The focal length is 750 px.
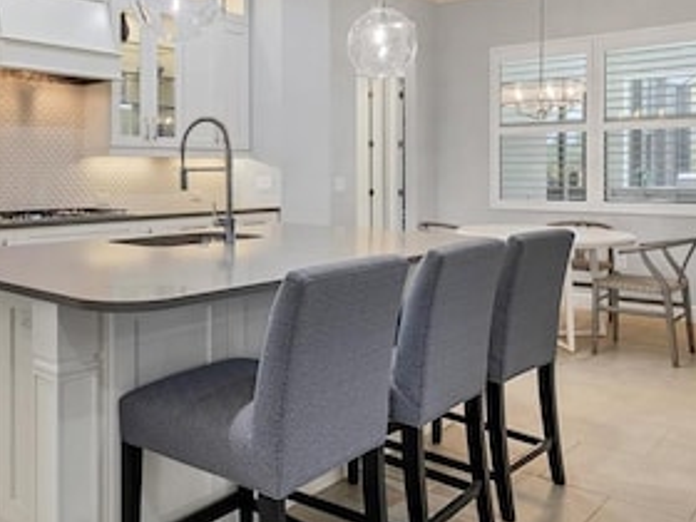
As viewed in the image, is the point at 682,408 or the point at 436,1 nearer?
the point at 682,408

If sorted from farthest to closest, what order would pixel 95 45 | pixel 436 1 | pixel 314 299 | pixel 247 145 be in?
pixel 436 1 > pixel 247 145 > pixel 95 45 > pixel 314 299

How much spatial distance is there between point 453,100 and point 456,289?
519 cm

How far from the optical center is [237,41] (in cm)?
570

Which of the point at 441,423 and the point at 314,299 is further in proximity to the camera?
the point at 441,423

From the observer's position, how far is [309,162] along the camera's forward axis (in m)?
5.90

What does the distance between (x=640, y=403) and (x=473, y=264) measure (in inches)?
88.9

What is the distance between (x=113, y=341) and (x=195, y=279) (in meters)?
0.30

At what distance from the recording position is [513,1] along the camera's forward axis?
6770mm

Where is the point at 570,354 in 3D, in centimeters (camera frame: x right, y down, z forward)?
(138, 56, 523)

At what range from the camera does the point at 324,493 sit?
2909 mm

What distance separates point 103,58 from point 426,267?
3217 millimetres

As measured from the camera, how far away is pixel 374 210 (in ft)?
21.7

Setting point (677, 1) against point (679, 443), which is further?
point (677, 1)

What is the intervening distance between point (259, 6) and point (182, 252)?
3.83 m

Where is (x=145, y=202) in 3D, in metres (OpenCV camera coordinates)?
(-1.53, -0.44, 5.48)

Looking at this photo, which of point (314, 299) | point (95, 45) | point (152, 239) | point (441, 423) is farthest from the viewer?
point (95, 45)

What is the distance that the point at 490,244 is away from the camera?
8.02ft

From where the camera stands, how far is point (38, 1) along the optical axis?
4173 mm

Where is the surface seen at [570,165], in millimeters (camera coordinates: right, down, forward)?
(1838, -846, 6705)

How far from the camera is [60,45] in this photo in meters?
4.26

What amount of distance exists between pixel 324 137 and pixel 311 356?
14.0 feet

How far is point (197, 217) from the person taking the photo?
5.26 metres
